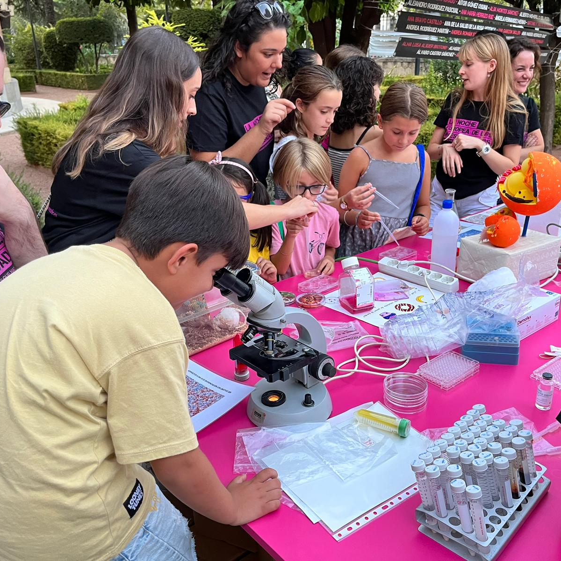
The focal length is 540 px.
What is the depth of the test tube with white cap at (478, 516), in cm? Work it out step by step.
Endpoints: (472, 484), (484, 542)
Physical size ~ 11.3 cm
Size in pixels = sqrt((484 - 472)**2 + (542 - 484)**2) = 59 px
Depth = focal length * physical size / size in pixels = 540 * 11.3 / 59 = 103.4 cm
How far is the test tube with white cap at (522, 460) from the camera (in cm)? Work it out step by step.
Endpoints: (518, 436), (525, 484)
Physical size ~ 10.3 cm
Size in pixels = sqrt((525 - 518)**2 + (484 - 436)**2) = 49 px
Depth = focal length * physical size / size in pixels = 540 * 10.3 / 49 = 113.5 cm
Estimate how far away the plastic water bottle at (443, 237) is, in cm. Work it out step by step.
Endpoints: (446, 192), (439, 271)
Physical size ~ 35.3 cm
Size in pixels = sqrt((446 - 439)**2 + (271 - 192)**2) = 79 px
Depth = focal length * physical size / size in pixels = 540 * 35.3 / 79 = 241.3 cm
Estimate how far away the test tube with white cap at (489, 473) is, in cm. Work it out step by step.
Endpoints: (484, 451), (499, 500)
Physical size ~ 10.4 cm
Size in pixels = sqrt((499 - 484)**2 + (500 - 451)**2) = 51 px
Depth = focal length * physical size / size in pixels = 540 * 10.4 / 51 = 110.1 cm
